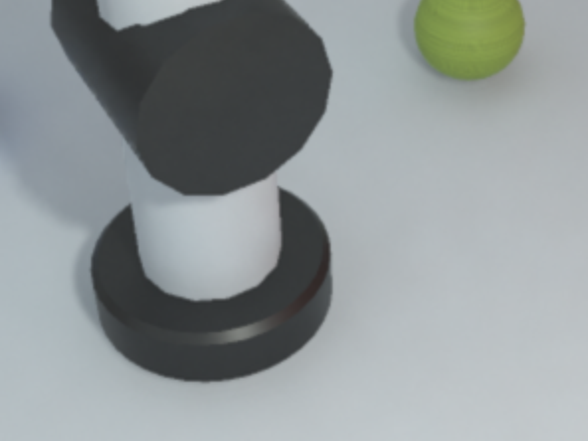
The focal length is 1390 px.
Is the gap between the camera and the surface at (175, 248) smaller than 0.3 metres?
A: Yes
B: No
B
Where along the depth axis is the surface at (276, 291), counting from the camera?
A: 0.257 metres
B: 0.685 metres
C: 0.157 metres
D: 0.419 metres
B
Please identify which of the surface at (86, 180) and the surface at (159, 351) is nearest the camera.
A: the surface at (86, 180)
B: the surface at (159, 351)
B
distance camera the surface at (224, 313)
A: 0.676 metres
B: 1.391 metres
A
How far from the surface at (276, 291) is the surface at (58, 374)?
A: 0.729 metres
B: 0.116 metres
C: 0.215 metres
D: 0.395 metres
B
From the camera, how far is the surface at (58, 374)?
A: 0.699 metres
B: 1.293 metres
A
What's the range from the camera to the surface at (295, 317)?
A: 0.189 metres
B: 1.292 metres
C: 0.359 metres
D: 0.681 metres
D
